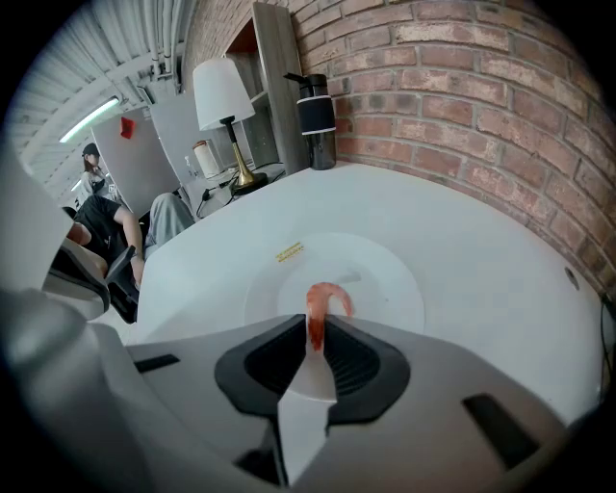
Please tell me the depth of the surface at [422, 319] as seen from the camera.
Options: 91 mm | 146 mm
91 mm
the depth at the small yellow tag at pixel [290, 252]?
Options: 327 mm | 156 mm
156 mm
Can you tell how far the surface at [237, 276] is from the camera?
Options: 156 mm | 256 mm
156 mm
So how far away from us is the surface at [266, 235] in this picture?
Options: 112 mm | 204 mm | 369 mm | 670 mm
204 mm
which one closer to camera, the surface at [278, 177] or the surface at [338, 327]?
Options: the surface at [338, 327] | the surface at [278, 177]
the surface at [338, 327]
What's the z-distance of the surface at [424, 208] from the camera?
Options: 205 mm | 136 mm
205 mm
